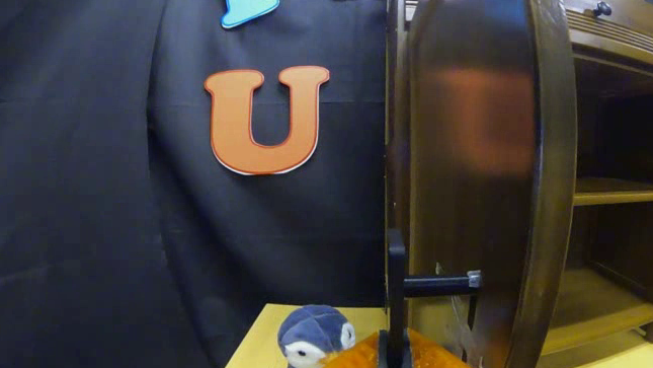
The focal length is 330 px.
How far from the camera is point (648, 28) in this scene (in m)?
0.243

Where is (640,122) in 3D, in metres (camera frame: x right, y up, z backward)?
(0.625, 0.155, -0.417)

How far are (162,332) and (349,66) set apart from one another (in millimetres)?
877

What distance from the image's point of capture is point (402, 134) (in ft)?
1.092

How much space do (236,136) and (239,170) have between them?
94 mm

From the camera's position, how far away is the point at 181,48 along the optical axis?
2.412 feet

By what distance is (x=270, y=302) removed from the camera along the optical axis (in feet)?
2.686

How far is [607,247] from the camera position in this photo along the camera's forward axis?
52.5 cm

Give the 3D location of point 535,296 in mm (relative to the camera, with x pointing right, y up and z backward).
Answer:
(75, -48, -95)

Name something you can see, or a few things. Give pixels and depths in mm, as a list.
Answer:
- penguin plush [311,338]: 329 mm

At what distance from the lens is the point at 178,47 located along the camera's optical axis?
73.3 cm

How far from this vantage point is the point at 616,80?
1.147ft

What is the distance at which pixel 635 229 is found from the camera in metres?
0.434

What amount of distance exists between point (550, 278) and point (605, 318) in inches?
20.80

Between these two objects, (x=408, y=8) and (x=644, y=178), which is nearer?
(x=408, y=8)

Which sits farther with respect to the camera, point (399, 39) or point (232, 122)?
point (232, 122)

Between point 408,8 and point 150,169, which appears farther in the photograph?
point 150,169

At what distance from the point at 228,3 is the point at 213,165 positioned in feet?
1.627
